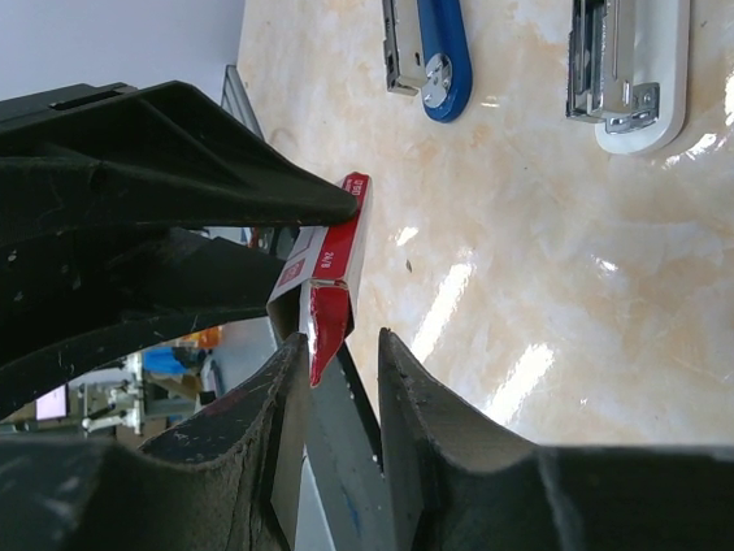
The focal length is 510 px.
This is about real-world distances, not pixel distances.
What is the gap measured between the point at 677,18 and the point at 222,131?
0.15 metres

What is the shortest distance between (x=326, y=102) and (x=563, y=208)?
0.29 m

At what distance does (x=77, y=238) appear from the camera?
0.17 m

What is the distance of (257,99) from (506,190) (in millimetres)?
502

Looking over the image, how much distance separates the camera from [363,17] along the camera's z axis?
0.38 metres

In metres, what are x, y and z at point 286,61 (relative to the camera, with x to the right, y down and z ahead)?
(-0.087, -0.231, 0.545)

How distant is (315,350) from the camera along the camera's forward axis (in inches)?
5.74

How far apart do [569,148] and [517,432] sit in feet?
0.42

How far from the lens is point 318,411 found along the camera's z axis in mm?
458

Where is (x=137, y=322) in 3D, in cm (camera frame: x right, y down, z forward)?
(-7.5, 1.5, 16.4)

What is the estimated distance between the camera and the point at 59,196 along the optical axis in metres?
0.12

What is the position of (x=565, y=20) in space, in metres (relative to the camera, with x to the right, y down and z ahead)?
(0.081, -0.104, 0.207)

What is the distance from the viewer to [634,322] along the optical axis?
18.3cm

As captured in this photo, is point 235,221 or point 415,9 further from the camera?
point 415,9

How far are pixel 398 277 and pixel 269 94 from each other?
1.228ft

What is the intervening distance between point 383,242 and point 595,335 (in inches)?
7.05

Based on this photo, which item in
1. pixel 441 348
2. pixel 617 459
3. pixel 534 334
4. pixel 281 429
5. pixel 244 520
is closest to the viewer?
pixel 617 459

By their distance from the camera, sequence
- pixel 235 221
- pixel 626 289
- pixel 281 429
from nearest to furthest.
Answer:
1. pixel 281 429
2. pixel 235 221
3. pixel 626 289

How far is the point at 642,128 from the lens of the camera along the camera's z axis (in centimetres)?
16.8

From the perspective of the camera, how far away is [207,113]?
179 mm

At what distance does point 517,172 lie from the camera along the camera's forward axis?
23.4 centimetres

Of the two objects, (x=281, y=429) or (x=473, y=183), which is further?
(x=473, y=183)

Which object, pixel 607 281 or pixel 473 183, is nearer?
pixel 607 281
